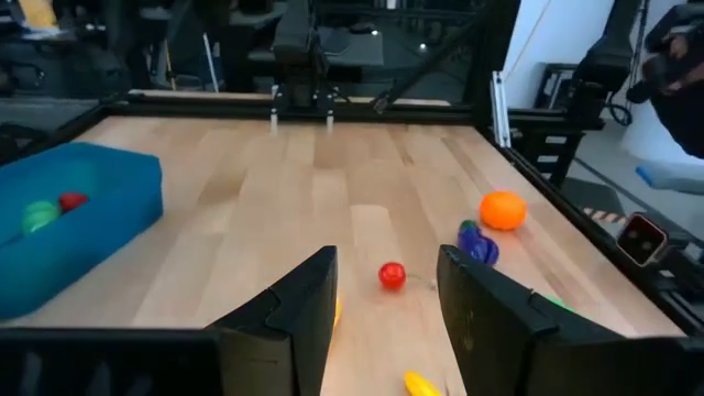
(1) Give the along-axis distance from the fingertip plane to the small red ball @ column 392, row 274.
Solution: Approximately 18.0 cm.
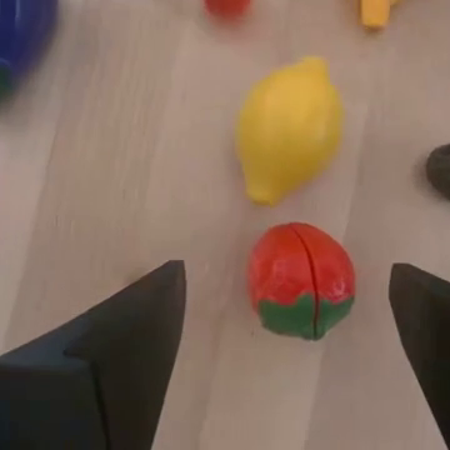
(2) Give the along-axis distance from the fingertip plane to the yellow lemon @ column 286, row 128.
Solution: Approximately 5.8 cm.
